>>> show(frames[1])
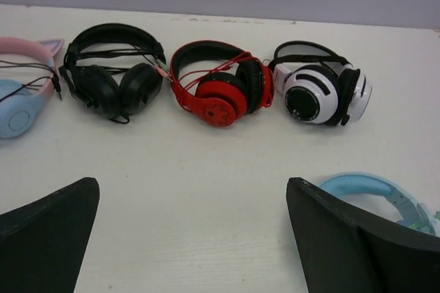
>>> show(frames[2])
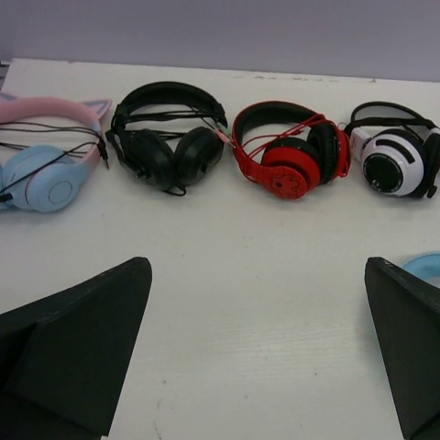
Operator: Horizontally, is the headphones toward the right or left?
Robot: Right
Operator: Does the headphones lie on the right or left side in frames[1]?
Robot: Right
